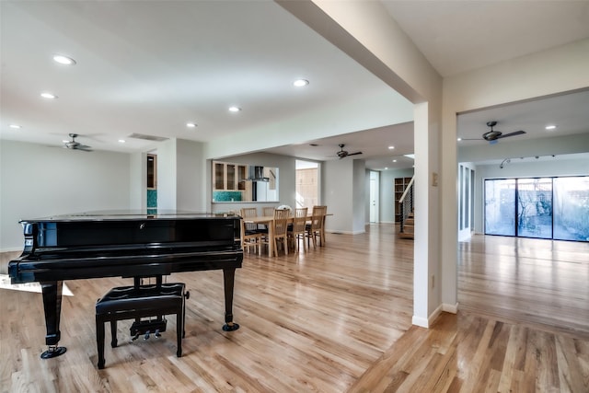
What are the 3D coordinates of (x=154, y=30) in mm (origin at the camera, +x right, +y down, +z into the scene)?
(-1116, -1317, 2137)

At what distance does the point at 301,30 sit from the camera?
213 centimetres

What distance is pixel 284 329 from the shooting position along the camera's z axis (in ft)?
8.16

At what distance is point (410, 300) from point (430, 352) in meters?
1.12

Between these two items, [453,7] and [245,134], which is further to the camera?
[245,134]

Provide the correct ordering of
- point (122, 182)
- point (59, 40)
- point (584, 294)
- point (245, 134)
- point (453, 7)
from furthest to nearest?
point (122, 182), point (245, 134), point (584, 294), point (59, 40), point (453, 7)

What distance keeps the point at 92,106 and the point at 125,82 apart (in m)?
1.26

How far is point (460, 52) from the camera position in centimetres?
242

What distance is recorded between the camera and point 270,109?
4.14m

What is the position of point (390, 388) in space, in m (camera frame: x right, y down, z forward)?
(0.61, 1.23, 1.71)

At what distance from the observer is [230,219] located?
2588 mm

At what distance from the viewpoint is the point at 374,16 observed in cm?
176

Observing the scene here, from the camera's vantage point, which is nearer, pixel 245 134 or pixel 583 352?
pixel 583 352

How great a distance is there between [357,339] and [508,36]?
279cm

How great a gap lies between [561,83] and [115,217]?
4075mm

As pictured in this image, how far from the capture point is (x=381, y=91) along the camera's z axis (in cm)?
351

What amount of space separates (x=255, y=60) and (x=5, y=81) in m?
2.92

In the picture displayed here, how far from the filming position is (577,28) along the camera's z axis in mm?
2043

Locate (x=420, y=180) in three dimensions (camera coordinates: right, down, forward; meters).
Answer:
(1.20, -0.15, 2.57)

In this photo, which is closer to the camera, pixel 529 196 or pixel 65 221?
pixel 65 221

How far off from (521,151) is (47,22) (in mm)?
8380

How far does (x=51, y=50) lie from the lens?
2398 millimetres

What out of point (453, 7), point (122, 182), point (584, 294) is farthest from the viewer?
point (122, 182)
